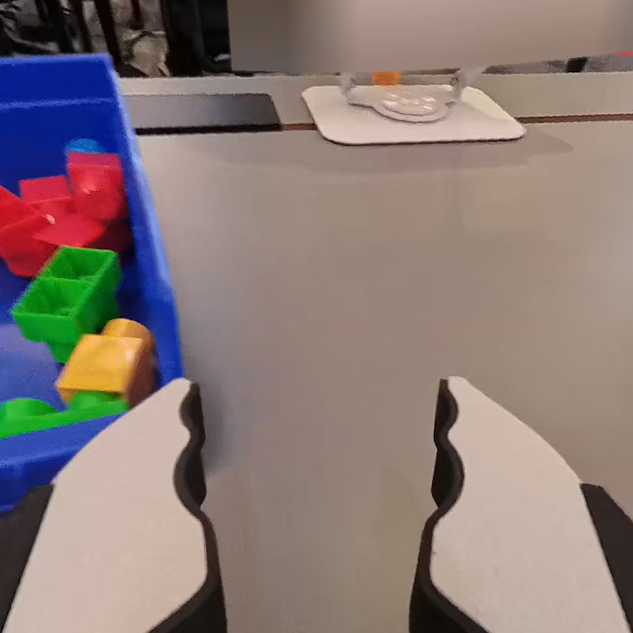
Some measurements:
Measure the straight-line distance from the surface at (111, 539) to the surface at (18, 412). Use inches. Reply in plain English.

Around 7.2 in, point to point.

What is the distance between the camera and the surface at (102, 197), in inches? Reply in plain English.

About 13.0 in.

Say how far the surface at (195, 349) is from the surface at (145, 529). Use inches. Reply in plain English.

roughly 9.3 in

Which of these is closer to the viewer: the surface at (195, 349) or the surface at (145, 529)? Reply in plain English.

The surface at (145, 529) is the nearer one.

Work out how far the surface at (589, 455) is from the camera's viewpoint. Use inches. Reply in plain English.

9.9 in or so.

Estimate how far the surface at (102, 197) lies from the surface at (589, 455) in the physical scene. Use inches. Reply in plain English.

Somewhere around 12.5 in.

